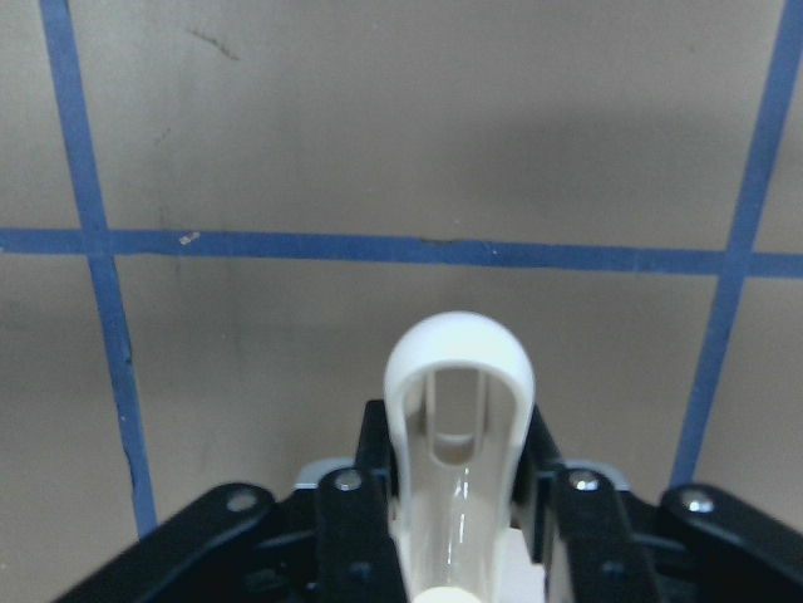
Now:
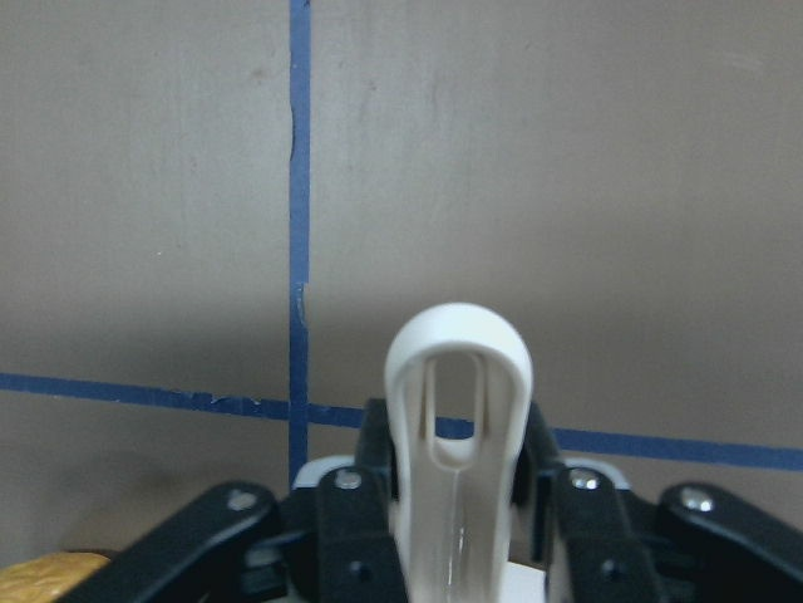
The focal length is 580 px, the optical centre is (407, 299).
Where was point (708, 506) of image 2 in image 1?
on the gripper
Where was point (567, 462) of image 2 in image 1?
on the gripper
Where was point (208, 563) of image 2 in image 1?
on the gripper
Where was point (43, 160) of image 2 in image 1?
out of view
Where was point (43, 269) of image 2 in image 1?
out of view
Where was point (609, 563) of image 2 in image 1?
on the gripper
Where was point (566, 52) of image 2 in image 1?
hidden
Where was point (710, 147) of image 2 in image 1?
hidden
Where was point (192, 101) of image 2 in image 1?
out of view
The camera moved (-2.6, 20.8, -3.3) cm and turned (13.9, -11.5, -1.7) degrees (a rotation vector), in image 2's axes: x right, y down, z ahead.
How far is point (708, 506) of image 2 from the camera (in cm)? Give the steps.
Same point in image 1: it moves with the camera, so can't triangulate
Estimated depth ≈ 10.1 cm
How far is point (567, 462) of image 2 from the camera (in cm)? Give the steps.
Same point in image 1: it moves with the camera, so can't triangulate
Estimated depth ≈ 11.6 cm
